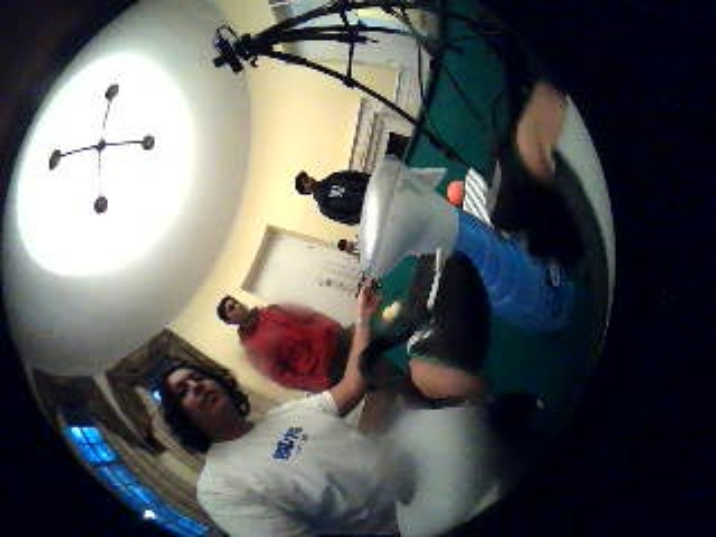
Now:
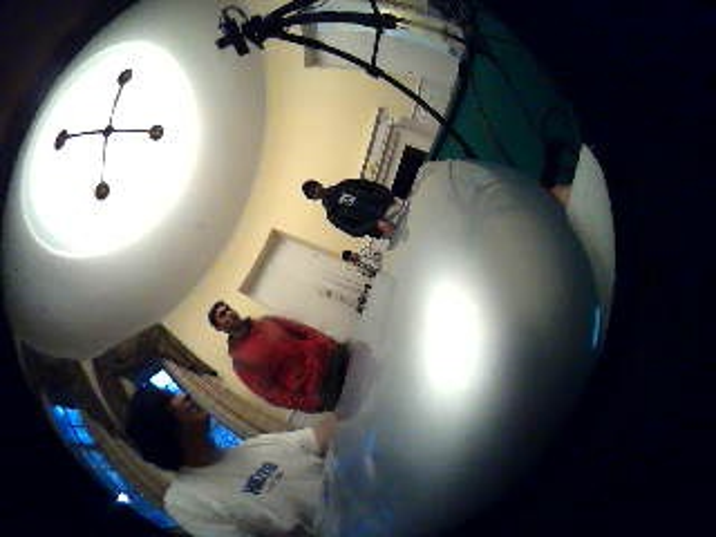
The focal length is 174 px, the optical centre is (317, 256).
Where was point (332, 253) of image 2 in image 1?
[327, 244]
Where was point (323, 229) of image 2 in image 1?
[317, 221]
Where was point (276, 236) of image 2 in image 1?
[271, 232]
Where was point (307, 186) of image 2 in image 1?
[299, 181]
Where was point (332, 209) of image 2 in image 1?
[323, 201]
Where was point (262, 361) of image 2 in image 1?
[273, 347]
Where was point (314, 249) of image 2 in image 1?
[309, 241]
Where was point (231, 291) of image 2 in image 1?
[234, 290]
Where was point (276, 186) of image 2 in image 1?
[267, 184]
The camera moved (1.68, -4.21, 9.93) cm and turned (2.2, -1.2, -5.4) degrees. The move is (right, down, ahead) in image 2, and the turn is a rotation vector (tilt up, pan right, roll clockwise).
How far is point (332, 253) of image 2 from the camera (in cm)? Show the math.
Same point in image 1: (327, 244)
Lens distortion: small
Without the rotation = (327, 244) rotated by (-2.2, 1.2, 5.4) degrees = (331, 252)
Shift in x = 331 - 332 = -1 px, too small to triangulate
Depth by eye ≈ 335.9 cm
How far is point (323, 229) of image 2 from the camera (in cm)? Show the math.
Same point in image 1: (317, 221)
Lens distortion: small
Without the rotation = (317, 221) rotated by (-2.2, 1.2, 5.4) degrees = (324, 228)
Shift in x = 324 - 323 = 1 px, too small to triangulate
Depth by eye ≈ 329.8 cm
